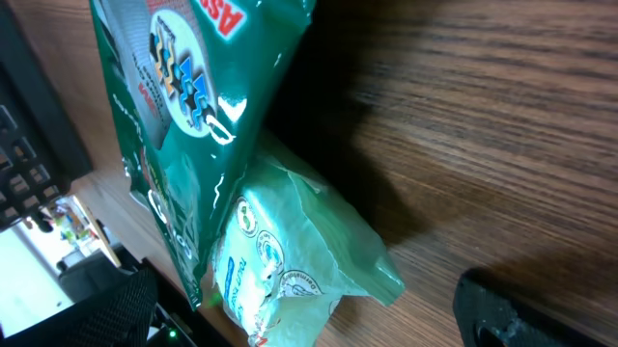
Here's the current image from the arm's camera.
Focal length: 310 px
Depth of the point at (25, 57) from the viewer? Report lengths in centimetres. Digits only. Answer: 32.5
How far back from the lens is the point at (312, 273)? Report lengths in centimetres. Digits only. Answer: 8.8
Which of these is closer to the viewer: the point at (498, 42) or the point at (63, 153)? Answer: point at (498, 42)
